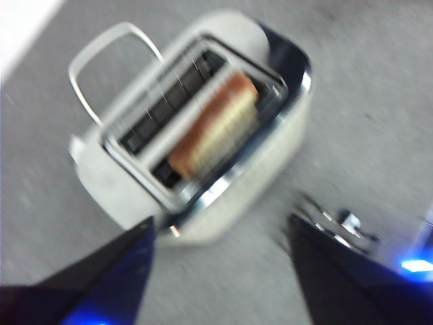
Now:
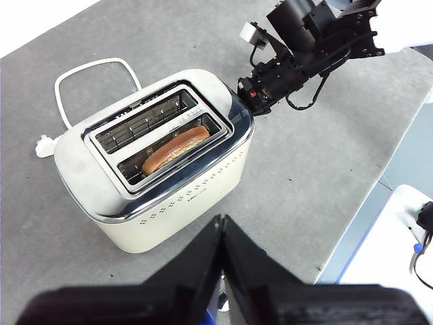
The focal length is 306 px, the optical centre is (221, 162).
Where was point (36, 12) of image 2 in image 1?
[26, 0]
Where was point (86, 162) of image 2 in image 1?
[116, 176]
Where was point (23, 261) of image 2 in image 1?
hidden
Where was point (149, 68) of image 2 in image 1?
[162, 24]
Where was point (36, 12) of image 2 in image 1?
[25, 1]
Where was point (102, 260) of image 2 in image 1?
[173, 258]
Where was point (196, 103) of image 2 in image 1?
[225, 62]
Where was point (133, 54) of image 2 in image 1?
[140, 13]
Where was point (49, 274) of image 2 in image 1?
hidden
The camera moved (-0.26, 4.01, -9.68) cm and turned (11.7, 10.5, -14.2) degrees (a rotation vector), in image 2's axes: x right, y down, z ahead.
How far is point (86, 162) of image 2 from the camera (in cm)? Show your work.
In image 1: (116, 176)
Lens distortion: small
Corrected for the turn = (116, 176) rotated by (-11.7, -10.5, 14.2) degrees = (37, 207)
Parallax in x = 37 - 86 = -49 px
Pixels from centre = 37 - 221 = -184 px
Depth = (focal length * move right - pixels from centre * move ahead) / parallax = (306 * (-0.26) - (-184) * (-9.68)) / (-49) = (-79.56 - 1781.12) / (-49) = -1860.68 / (-49) = 38.0 cm
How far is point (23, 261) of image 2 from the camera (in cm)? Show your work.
In image 1: hidden, so can't triangulate
Estimated depth ≈ 48.2 cm
